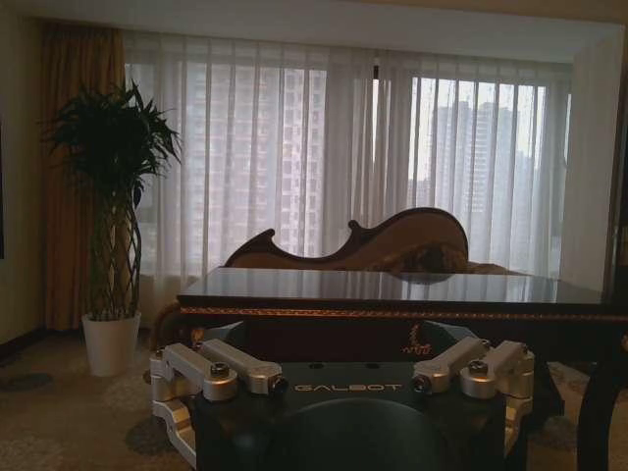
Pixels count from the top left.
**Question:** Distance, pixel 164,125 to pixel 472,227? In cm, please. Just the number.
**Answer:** 251

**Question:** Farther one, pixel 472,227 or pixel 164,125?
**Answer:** pixel 472,227

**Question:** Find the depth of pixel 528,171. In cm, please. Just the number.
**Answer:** 329

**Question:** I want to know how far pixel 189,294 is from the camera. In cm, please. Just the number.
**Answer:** 87

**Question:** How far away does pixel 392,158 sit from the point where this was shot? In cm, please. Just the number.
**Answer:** 320

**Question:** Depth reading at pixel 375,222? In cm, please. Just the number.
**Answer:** 319

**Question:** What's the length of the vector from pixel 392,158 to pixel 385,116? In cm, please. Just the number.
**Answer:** 35

